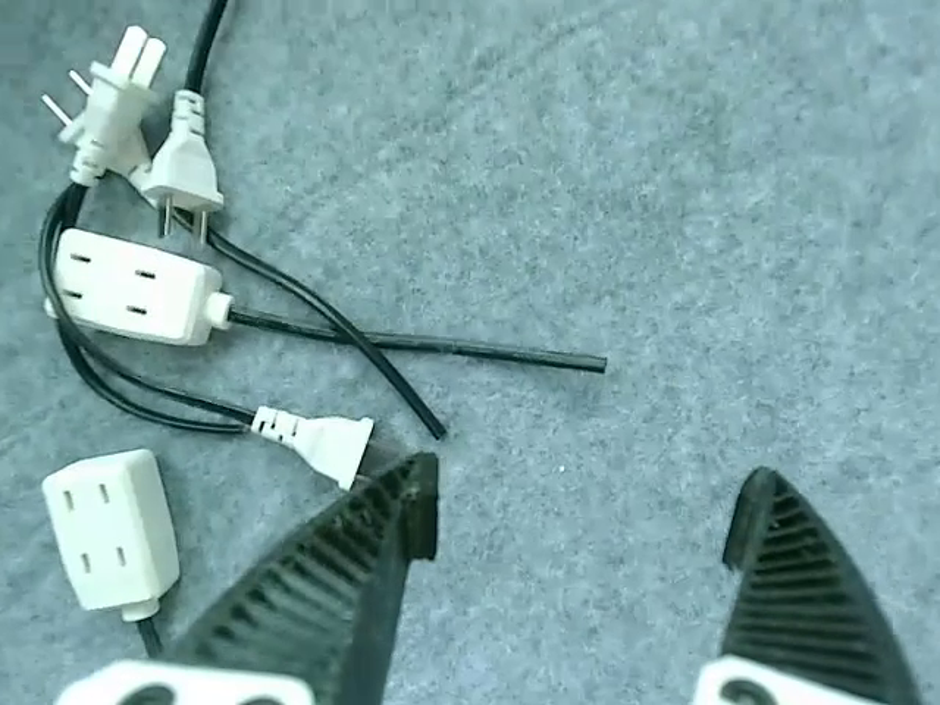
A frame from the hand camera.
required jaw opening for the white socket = 29mm
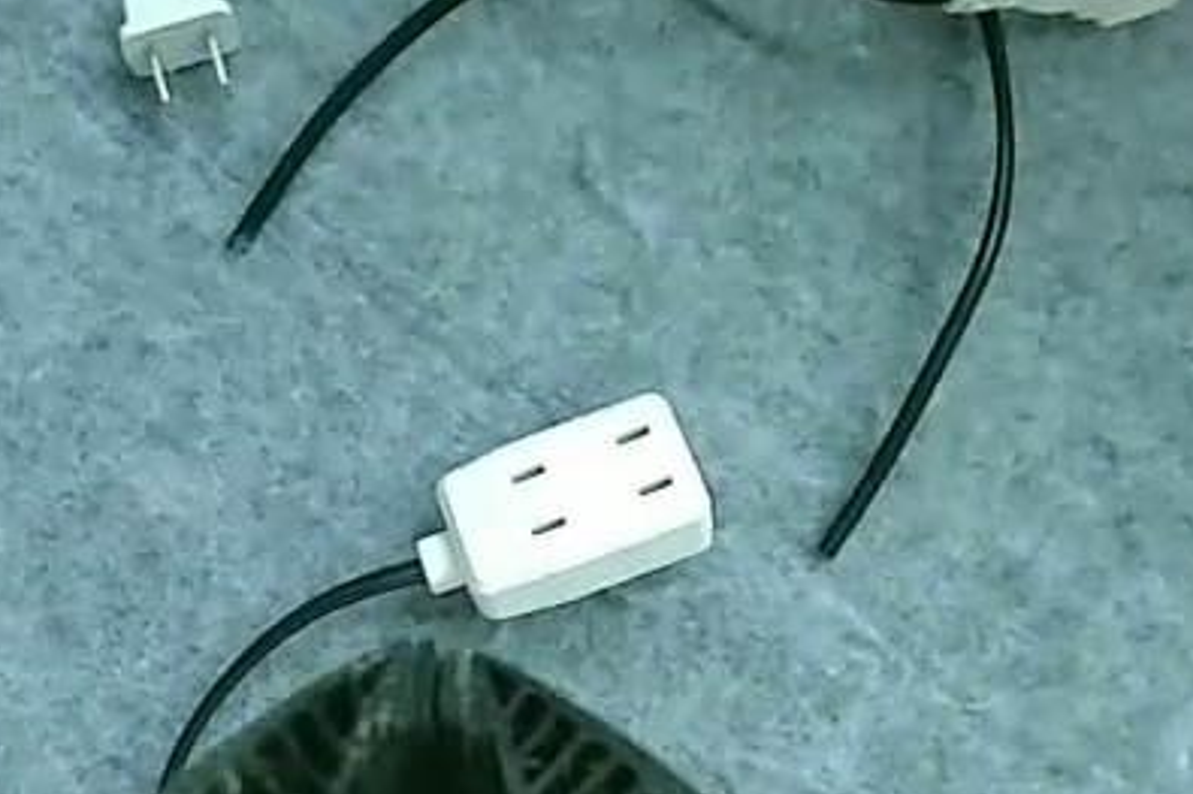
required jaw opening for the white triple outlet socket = 32mm
